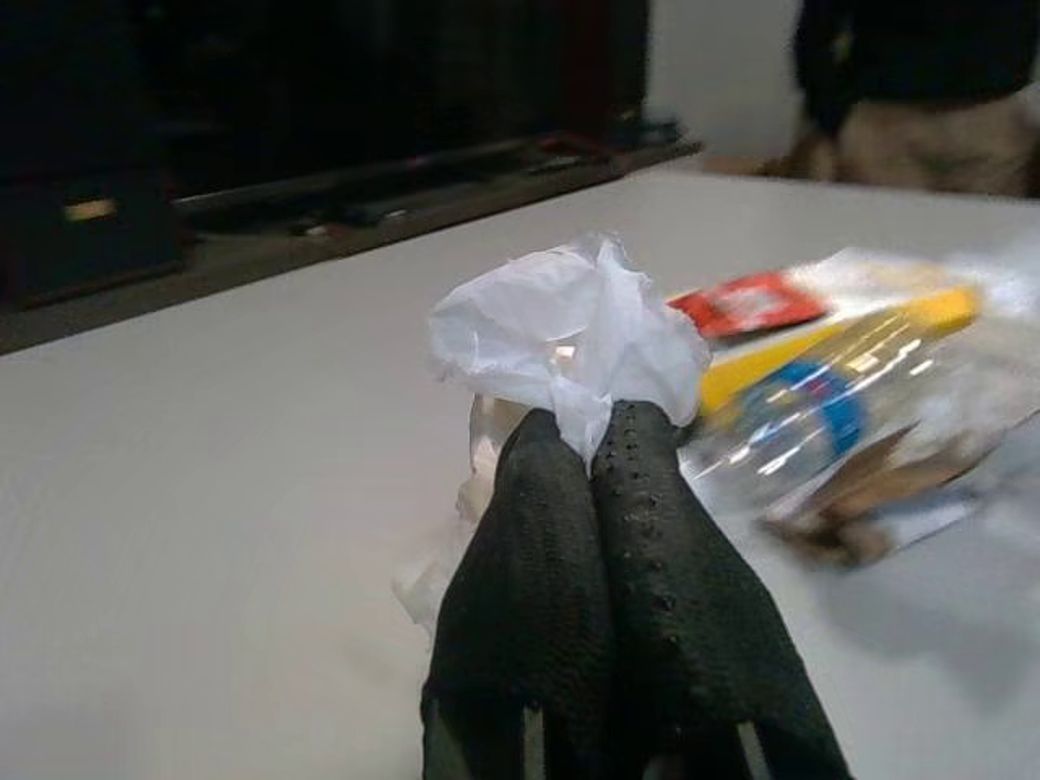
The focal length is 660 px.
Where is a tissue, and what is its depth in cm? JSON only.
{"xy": [561, 333], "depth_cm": 9.8}
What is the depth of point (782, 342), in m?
0.332
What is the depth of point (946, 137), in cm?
104.7
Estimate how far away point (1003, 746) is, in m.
0.191
